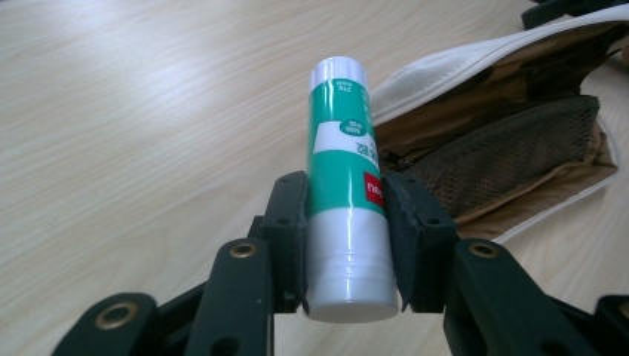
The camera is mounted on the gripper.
1. 43 cm: is the pouch at x=505, y=149 farther than that from the camera? Return a boolean.
False
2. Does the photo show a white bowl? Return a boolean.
False
